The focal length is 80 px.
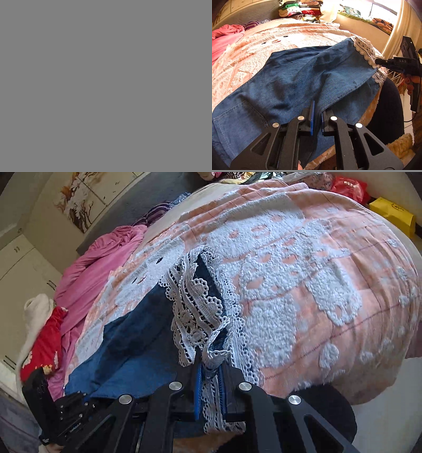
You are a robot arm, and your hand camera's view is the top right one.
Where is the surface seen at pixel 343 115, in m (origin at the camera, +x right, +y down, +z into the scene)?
(0.049, 0.060, 0.136)

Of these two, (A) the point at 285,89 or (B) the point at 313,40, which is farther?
(B) the point at 313,40

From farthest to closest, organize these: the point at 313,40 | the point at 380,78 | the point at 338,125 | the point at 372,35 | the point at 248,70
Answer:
the point at 372,35 > the point at 313,40 > the point at 380,78 > the point at 248,70 > the point at 338,125

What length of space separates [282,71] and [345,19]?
1.929 meters

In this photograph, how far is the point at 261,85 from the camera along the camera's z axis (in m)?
0.122

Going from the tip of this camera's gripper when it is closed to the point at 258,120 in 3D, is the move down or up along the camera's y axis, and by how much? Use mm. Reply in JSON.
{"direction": "down", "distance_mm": 24}

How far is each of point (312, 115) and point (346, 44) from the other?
0.630ft

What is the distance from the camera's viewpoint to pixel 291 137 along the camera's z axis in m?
0.050

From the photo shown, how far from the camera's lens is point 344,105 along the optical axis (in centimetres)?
14.5

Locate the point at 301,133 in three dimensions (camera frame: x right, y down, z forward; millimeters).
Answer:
(-14, 46, 63)

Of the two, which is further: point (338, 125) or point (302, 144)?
point (302, 144)

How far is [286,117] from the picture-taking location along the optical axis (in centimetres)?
10.2

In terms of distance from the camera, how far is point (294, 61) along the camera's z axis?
17.6 centimetres

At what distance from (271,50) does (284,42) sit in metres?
0.071

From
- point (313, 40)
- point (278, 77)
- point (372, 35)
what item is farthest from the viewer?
point (372, 35)

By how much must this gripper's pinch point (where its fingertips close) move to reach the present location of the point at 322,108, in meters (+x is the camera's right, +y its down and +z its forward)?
(0.007, -0.005, -0.035)

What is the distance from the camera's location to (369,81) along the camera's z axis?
0.195m

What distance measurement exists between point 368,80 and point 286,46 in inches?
11.74

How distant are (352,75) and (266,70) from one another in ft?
0.572

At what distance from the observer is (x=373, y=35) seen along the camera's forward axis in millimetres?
1046

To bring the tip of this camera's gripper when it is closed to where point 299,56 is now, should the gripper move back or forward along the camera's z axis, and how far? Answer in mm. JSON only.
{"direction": "forward", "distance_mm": 56}

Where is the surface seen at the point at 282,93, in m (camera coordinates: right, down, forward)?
(-0.052, 0.016, 0.116)

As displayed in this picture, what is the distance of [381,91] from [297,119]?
0.848 ft

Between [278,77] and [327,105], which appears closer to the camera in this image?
[327,105]

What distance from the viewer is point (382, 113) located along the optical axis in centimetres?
16.2

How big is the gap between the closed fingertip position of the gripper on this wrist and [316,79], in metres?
0.044

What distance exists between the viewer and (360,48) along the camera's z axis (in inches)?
7.30
